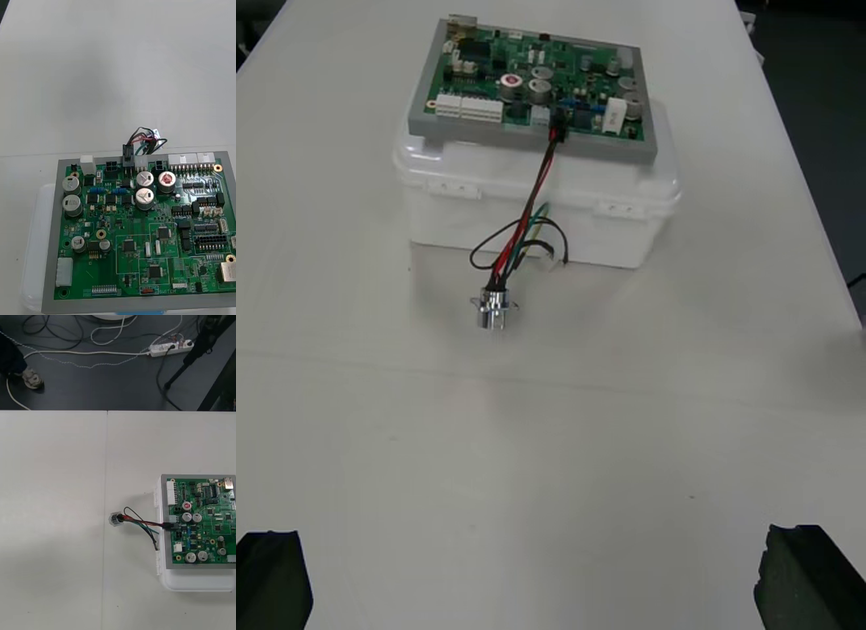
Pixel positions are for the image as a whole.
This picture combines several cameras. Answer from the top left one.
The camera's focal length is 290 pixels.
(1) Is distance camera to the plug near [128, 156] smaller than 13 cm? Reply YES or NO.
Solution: NO.
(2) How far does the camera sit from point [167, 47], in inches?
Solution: 27.4 in.
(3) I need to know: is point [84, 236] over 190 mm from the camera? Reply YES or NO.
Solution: YES.
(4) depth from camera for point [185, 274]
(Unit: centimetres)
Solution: 24.7 cm.
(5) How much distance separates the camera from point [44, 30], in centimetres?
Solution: 78.1 cm.
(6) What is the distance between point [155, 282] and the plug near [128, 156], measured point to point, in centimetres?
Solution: 12.9 cm.
